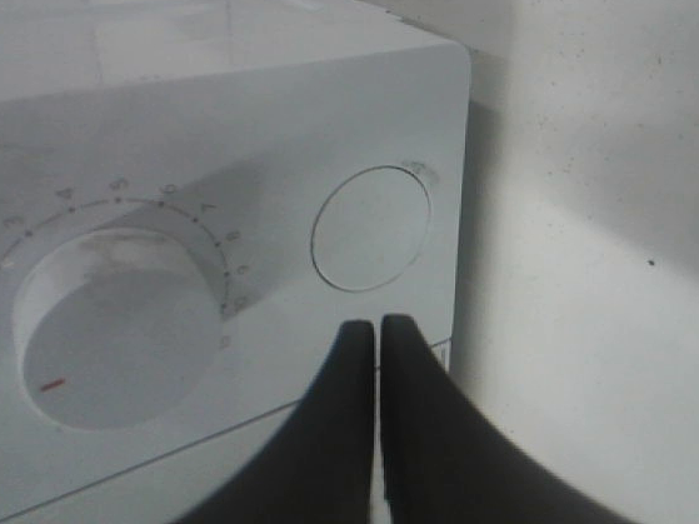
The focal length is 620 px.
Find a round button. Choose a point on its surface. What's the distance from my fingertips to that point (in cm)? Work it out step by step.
Where the fingertips would meet: at (366, 363), depth: about 12.0 cm
Round button: at (370, 228), depth: about 15.2 cm
Ahead = object depth - fingertip depth = 15.2 - 12.0 = 3.2 cm
Right of the fingertips: about 0.1 cm
Down from the fingertips: about -2.5 cm
Straight-line distance = sqrt(ahead^2 + right^2 + down^2) = sqrt(3.2^2 + 0.1^2 + (-2.5)^2) = 4.1 cm
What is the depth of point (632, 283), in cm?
13.6
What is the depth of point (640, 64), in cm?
12.7
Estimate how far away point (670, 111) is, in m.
0.122
